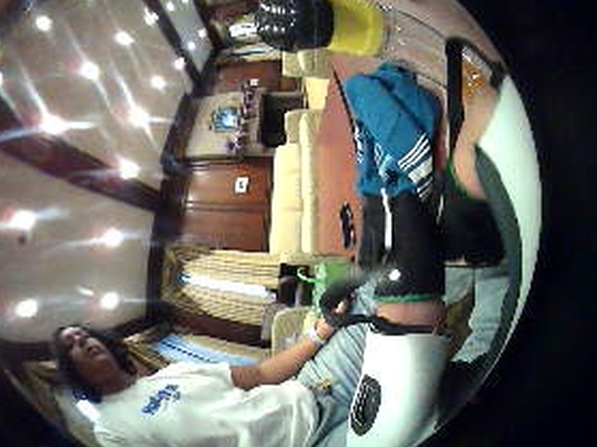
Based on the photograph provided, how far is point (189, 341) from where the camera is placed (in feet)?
8.931

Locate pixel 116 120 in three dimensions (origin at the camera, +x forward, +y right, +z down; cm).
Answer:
(163.2, -368.1, -213.7)

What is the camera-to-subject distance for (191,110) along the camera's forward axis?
382.5 centimetres

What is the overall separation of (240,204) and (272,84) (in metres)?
4.191

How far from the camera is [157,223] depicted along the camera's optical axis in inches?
139.20

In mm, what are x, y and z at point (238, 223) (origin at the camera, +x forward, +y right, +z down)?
(3778, -1408, 15)

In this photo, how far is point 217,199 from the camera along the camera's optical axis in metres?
3.823

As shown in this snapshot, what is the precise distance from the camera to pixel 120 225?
8.226 feet

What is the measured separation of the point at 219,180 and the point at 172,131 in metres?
2.265

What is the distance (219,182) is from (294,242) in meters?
3.046

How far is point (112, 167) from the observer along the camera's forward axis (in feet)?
6.349

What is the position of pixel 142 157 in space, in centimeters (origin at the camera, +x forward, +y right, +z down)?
(268.6, -379.2, -161.4)

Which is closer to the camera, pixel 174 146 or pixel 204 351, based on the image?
pixel 204 351

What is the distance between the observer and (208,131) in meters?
3.775

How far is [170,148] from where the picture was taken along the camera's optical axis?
139.36 inches

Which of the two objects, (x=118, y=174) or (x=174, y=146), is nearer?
(x=118, y=174)

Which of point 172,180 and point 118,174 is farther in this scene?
point 172,180

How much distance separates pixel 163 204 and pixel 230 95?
13.336 ft

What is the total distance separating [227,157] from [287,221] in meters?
3.067

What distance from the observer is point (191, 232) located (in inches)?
142.46

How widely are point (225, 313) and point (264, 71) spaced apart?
7.662 m
